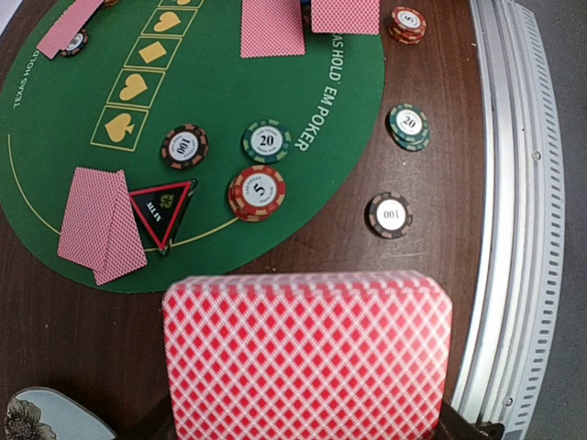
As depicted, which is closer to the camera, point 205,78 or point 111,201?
point 111,201

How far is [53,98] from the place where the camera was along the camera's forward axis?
0.25 meters

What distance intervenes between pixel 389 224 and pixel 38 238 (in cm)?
34.2

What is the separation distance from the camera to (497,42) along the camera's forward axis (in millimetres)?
295

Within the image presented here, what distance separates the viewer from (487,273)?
26.1cm

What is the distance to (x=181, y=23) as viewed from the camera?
26.8cm

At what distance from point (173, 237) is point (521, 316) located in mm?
344

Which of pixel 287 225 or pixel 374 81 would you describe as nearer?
pixel 287 225

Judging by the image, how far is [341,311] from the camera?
0.197 feet

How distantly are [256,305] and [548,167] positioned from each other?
378mm

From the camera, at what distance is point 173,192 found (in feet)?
0.78

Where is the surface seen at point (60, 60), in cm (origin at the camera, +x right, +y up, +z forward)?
(-29.1, 20.4, 25.6)

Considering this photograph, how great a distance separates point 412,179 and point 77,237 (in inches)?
12.40

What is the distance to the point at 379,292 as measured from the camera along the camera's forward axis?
6.1cm

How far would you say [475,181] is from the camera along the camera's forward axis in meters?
0.27

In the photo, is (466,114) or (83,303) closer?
(83,303)

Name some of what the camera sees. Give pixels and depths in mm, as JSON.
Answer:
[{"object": "table", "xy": [303, 247], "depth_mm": 253}, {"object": "mat", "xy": [210, 82], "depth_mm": 261}, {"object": "chips", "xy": [257, 192], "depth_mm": 236}]

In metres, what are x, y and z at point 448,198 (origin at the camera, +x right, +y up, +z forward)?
(0.138, 0.029, 0.267)
